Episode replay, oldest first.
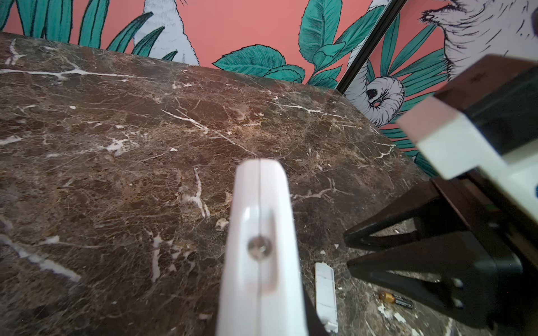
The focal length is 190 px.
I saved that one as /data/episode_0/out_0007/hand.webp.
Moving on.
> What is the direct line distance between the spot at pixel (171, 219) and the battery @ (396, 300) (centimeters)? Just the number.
20.2
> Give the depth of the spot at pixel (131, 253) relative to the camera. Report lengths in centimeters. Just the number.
17.4
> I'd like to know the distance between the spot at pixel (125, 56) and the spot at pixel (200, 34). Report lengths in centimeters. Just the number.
17.1
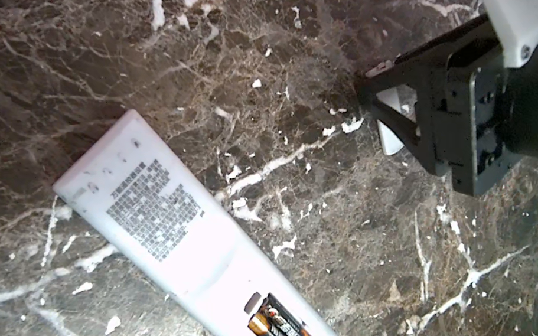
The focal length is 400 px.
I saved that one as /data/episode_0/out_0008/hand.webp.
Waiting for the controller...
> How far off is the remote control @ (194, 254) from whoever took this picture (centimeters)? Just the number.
19.6
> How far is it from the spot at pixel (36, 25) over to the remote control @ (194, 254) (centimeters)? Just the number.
12.0
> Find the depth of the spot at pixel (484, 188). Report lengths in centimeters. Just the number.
21.3
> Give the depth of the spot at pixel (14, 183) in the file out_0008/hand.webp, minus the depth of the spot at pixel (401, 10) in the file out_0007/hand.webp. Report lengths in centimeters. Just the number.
-44.6
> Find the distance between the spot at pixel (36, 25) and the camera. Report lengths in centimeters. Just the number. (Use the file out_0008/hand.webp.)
17.8
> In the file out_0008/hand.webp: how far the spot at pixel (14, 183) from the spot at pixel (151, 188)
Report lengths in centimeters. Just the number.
5.7
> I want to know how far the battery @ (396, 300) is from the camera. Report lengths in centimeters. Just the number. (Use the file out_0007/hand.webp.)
6.9
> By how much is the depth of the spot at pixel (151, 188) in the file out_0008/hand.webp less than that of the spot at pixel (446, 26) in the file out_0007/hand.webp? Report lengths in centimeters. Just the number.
34.8
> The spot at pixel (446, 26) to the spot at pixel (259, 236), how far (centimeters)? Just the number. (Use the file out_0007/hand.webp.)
80.0
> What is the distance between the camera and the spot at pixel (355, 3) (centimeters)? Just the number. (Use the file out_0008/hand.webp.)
28.2
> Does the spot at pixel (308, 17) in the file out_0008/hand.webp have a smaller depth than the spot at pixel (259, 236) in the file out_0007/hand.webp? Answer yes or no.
no
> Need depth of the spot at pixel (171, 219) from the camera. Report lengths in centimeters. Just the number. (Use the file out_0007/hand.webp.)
20.6
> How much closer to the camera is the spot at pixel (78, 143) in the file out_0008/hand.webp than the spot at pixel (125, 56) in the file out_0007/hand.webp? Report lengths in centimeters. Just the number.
17.8
